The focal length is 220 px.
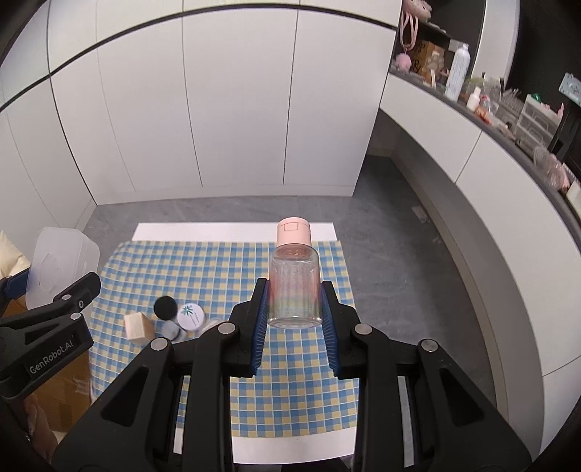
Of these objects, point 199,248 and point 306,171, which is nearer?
point 199,248

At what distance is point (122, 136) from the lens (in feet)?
2.844

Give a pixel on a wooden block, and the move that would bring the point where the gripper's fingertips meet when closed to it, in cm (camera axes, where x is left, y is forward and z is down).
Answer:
(138,327), offset (28.5, 18.6, 14.4)

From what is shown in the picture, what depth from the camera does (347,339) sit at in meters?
0.073

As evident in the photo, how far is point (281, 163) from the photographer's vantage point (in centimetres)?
116.5

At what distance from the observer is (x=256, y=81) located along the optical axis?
0.808m

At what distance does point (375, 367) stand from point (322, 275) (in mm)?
440

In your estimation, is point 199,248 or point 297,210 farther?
point 297,210

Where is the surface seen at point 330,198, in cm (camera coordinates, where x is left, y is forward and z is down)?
(-24.1, 136.6, -19.4)

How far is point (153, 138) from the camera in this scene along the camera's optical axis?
928mm

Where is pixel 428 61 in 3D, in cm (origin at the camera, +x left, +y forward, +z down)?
(-50.0, 53.0, -61.7)

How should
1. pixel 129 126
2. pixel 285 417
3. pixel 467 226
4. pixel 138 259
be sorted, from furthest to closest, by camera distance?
pixel 467 226, pixel 129 126, pixel 138 259, pixel 285 417

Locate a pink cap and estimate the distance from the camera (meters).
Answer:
(294, 232), 0.127 meters

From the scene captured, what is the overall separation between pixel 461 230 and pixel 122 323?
1.577 meters

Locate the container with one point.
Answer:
(62, 269)

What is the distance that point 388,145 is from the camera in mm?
1739

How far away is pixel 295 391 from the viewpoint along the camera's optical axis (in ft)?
1.061

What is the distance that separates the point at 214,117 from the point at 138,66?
19.05 inches

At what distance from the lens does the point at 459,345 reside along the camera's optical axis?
770 millimetres

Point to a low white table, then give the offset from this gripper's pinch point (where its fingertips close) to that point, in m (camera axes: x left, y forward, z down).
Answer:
(232,231), offset (0.149, 0.423, -0.033)

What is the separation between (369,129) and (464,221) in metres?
0.781

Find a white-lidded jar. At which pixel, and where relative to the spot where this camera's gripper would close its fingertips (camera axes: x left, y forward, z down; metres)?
(191, 317), offset (0.195, 0.253, 0.134)

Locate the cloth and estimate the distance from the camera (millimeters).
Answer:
(218, 276), 466 millimeters
